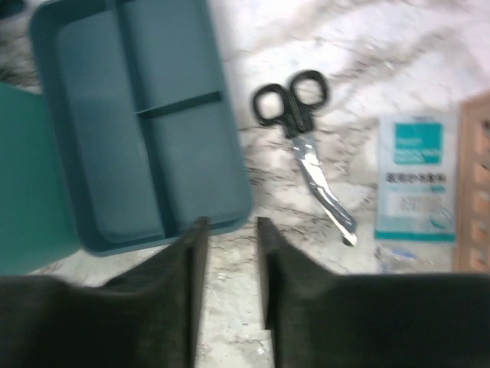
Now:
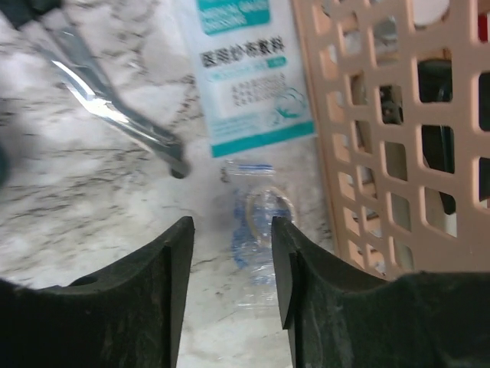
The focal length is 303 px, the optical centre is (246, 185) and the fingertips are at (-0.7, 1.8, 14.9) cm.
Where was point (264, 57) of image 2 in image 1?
[430, 184]
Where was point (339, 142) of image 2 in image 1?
[475, 255]
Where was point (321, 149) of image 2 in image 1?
[458, 256]
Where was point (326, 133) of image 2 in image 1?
[465, 246]
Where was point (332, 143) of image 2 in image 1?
[469, 255]
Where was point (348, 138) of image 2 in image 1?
[484, 255]
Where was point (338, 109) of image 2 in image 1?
[480, 233]
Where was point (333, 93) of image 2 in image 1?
[477, 221]
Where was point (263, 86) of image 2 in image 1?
[424, 202]
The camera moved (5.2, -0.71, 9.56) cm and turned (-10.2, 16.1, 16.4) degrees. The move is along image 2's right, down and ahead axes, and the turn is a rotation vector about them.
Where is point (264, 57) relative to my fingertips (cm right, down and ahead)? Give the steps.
Same point in image 1: (430, 184)
Lens distortion: small
With the camera's turn undone = (430, 184) rotated by (10.2, -16.1, -16.4) degrees = (318, 97)
Disparity in x = 318 − 264 = 54 px
Pixels from centre = 318 − 246 = 72 px
Depth = (focal length × move right − pixels from centre × move ahead) ÷ disparity = (303 × 5.2 − 72 × 9.56) ÷ 54 = (1575.6 − 688.32) ÷ 54 = 887.28 ÷ 54 = 16.4 cm
Right of the camera = (x − centre x) × depth ÷ focal length = (264 − 246) × 16.4 ÷ 303 = 1.0 cm
Down from the camera = (y − centre y) × depth ÷ focal length = (57 − 185) × 16.4 ÷ 303 = -6.9 cm
From the fingertips = (right, down, depth) − fingertips = (1.0, -6.9, 16.4) − (-0.7, 1.8, 14.9) = (1.7, -8.7, 1.5) cm
Between the fingers? no
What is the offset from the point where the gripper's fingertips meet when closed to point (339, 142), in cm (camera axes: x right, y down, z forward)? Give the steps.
Same point in image 1: (475, 255)
Lens distortion: small, but there's too little parallax to triangulate reliably
Depth by eye ≈ 15.9 cm
Right of the camera = (x − centre x) × depth ÷ focal length = (339 − 246) × 15.9 ÷ 303 = 4.9 cm
Down from the camera = (y − centre y) × depth ÷ focal length = (142 − 185) × 15.9 ÷ 303 = -2.3 cm
From the fingertips = (right, down, depth) − fingertips = (4.9, -2.3, 15.9) − (-0.7, 1.8, 14.9) = (5.6, -4.1, 1.0) cm
Between the fingers? no
